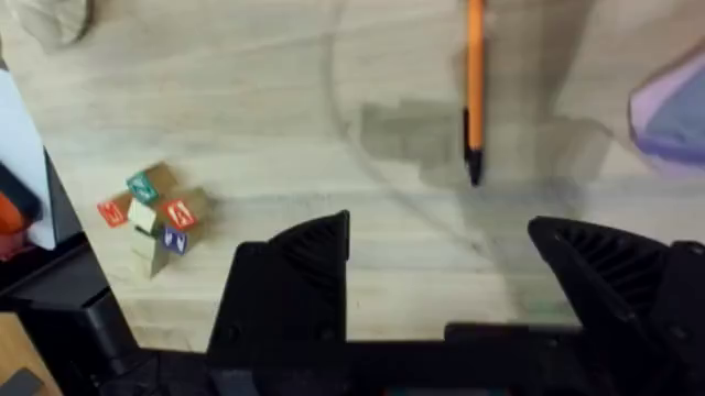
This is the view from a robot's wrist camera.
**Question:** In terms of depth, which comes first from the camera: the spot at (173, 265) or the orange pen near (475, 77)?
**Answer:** The orange pen near (475, 77) is nearer.

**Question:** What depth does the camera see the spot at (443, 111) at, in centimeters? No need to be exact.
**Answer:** Somewhere near 34 centimeters.

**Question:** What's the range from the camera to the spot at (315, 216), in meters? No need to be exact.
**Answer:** Estimated at 0.41 meters.

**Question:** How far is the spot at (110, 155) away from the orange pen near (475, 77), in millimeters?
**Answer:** Somewhere around 398 millimeters.

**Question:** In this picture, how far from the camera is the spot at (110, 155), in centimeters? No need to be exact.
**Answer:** 46 centimeters or so.

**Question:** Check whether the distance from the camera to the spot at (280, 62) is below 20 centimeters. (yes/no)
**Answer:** No

